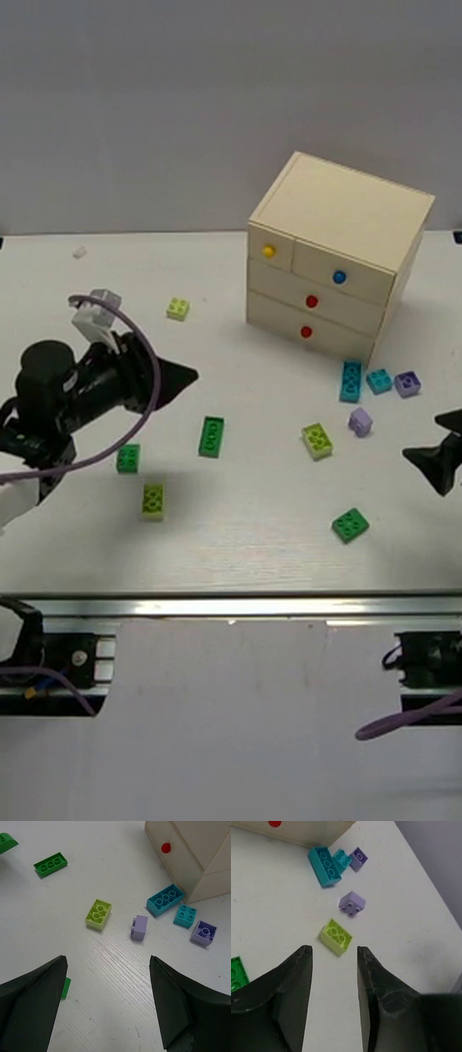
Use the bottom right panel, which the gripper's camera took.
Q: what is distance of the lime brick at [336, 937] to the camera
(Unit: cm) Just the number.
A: 40.9
